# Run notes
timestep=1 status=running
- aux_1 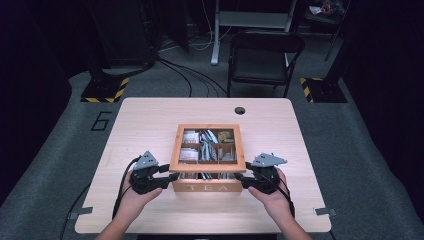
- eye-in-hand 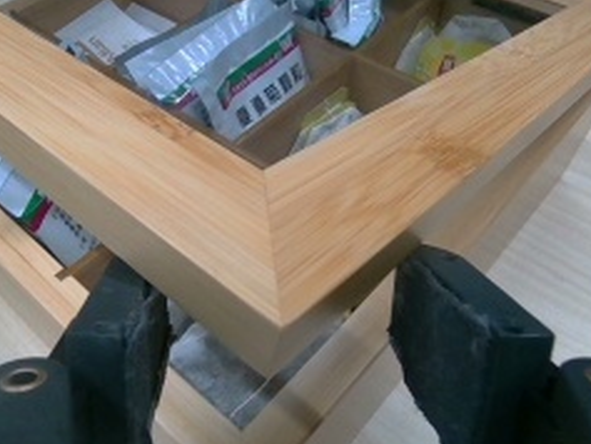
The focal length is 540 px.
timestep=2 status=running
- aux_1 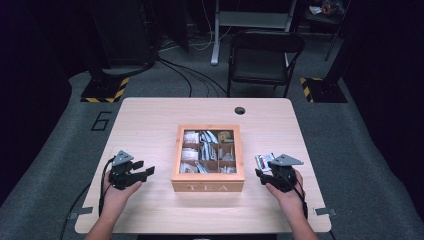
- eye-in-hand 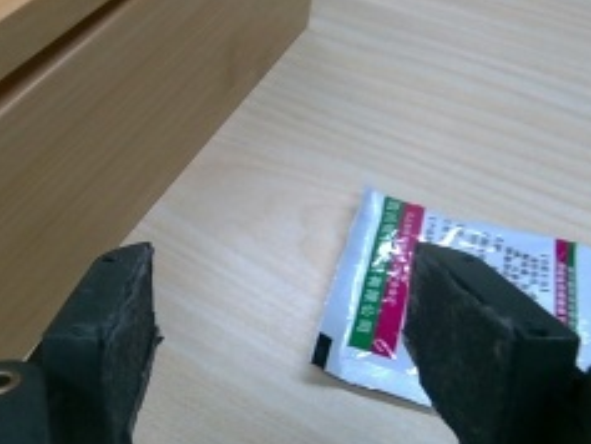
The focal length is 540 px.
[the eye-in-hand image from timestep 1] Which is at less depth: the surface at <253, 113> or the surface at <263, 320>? The surface at <263, 320>.
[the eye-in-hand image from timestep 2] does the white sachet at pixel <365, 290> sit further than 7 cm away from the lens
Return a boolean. True
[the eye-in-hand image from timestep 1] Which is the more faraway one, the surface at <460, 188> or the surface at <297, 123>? The surface at <297, 123>.
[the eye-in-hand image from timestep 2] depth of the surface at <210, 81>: ~19 cm.
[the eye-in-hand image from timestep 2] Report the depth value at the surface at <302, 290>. ~18 cm.
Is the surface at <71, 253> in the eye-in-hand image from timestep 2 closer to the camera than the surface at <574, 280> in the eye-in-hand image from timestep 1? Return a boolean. True
